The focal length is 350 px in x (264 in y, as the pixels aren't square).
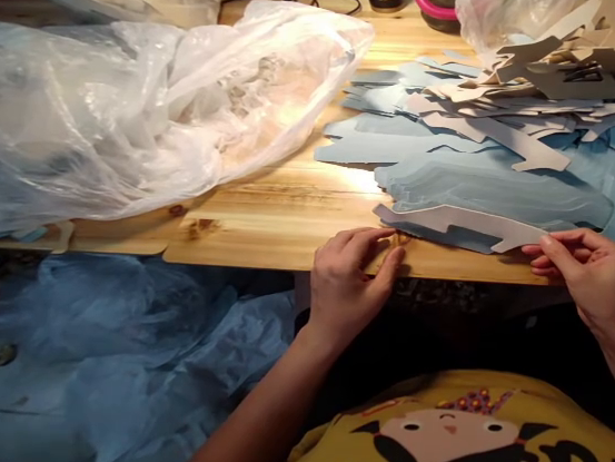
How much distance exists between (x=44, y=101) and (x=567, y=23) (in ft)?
2.065

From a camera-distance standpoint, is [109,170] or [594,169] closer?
[594,169]

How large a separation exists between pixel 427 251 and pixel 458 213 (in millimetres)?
66

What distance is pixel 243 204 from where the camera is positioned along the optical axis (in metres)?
0.458

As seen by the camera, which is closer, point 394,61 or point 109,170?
point 109,170

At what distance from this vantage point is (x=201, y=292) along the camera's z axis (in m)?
0.987

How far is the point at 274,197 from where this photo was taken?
0.450 m

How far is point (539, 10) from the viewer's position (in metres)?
0.359

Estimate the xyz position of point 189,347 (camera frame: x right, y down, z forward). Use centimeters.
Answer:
(-24.9, 35.1, 104.2)

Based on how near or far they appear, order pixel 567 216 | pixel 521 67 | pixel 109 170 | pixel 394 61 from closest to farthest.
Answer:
pixel 521 67 < pixel 567 216 < pixel 109 170 < pixel 394 61

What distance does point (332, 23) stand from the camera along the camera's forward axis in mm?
421

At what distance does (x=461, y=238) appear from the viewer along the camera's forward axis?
34.9 centimetres

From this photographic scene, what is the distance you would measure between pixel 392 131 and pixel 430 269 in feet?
0.733

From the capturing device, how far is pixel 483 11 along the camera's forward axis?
0.420m

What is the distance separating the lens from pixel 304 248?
41.8cm

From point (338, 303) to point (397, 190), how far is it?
0.162 meters

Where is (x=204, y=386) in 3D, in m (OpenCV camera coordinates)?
(-0.202, 0.449, 1.000)

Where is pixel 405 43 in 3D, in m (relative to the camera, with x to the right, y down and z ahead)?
(0.155, -0.436, 0.542)

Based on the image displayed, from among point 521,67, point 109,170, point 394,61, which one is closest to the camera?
point 521,67

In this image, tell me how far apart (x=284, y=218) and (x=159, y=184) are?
16.0 cm

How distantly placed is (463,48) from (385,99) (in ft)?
0.717

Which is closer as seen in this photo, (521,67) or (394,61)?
(521,67)

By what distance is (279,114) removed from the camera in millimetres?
483
